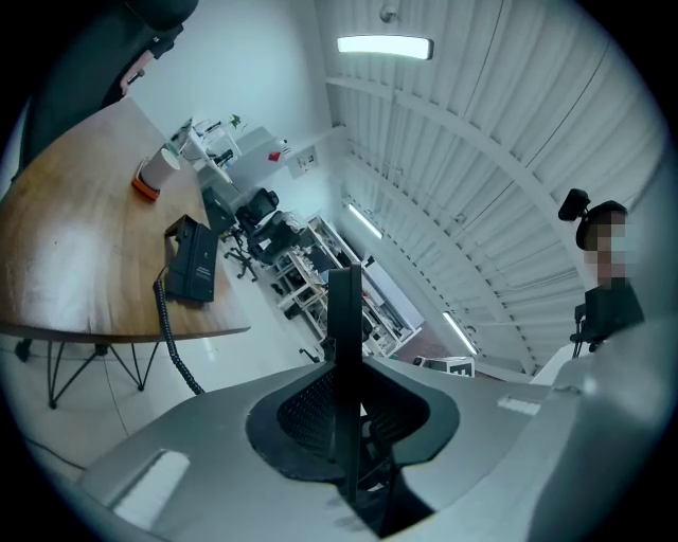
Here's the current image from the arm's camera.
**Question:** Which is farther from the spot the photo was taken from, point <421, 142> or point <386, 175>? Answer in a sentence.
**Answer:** The more distant is point <386, 175>.

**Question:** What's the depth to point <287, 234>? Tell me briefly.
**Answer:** Depth: 6.6 feet.

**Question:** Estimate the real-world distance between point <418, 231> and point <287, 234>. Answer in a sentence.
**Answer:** I'd say 7.2 feet.

